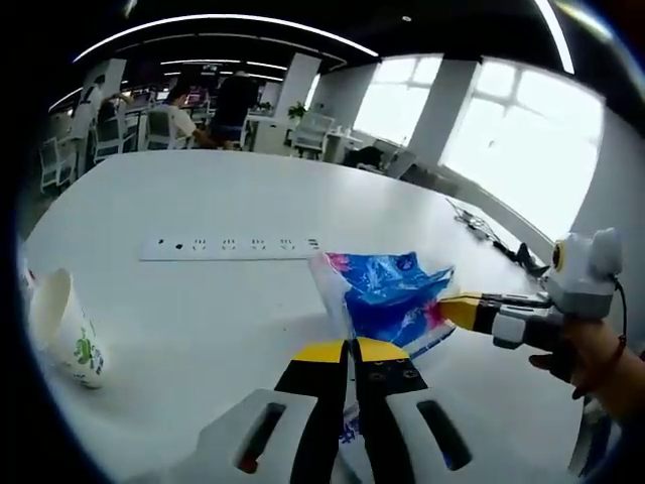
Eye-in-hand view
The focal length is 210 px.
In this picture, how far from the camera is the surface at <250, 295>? About 0.206 metres
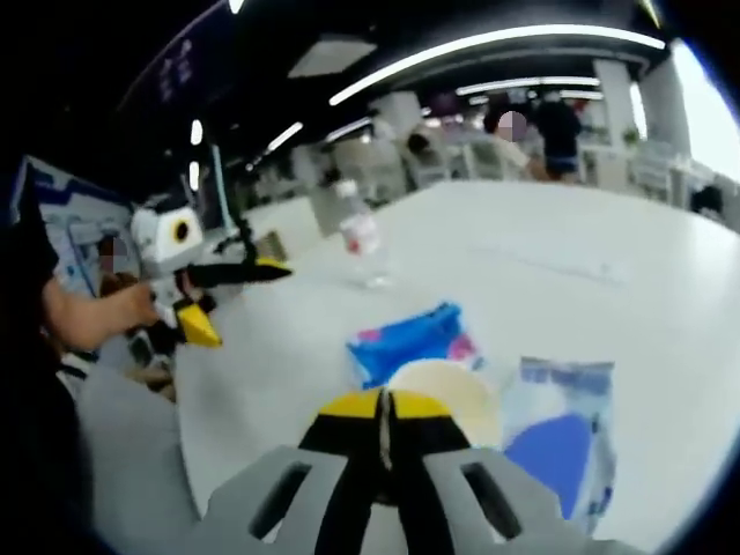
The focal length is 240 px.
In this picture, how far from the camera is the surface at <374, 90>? About 3.987 metres
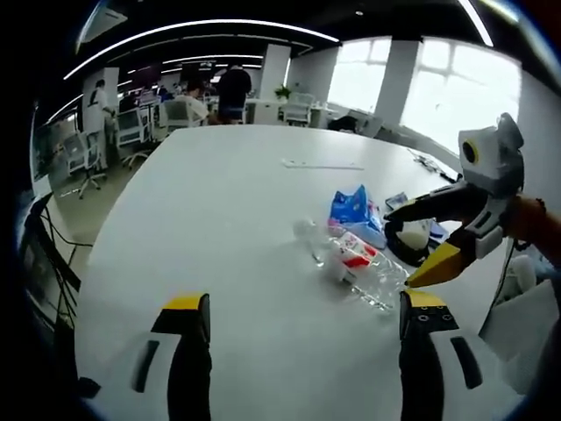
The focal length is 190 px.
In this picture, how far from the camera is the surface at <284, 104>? About 2.731 metres
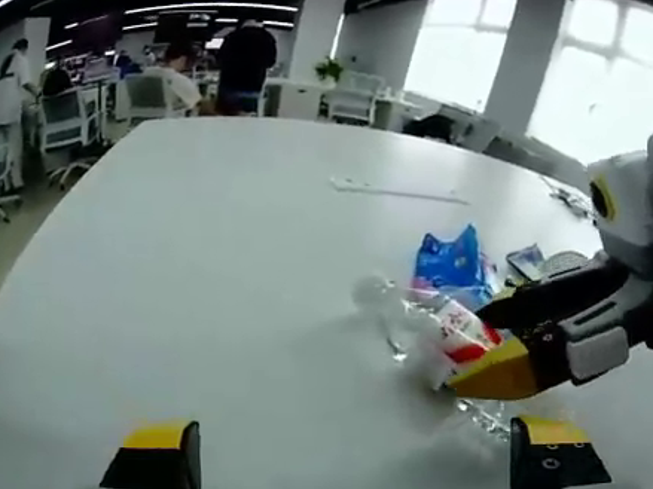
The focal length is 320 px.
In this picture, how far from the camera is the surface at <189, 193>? About 0.407 metres
